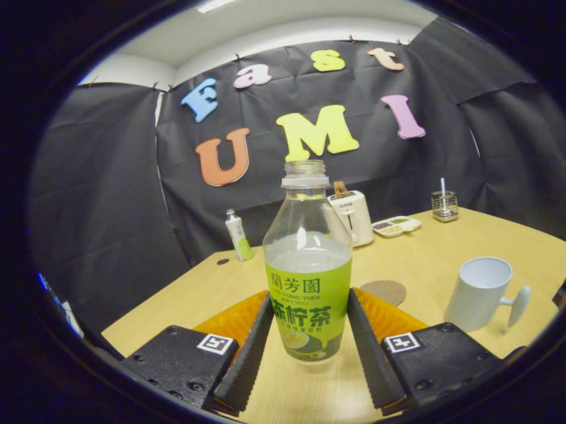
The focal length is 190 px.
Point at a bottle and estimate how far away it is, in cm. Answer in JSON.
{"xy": [307, 239], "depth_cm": 11.3}
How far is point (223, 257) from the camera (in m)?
0.739
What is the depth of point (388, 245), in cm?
49.8
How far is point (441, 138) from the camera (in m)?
0.707
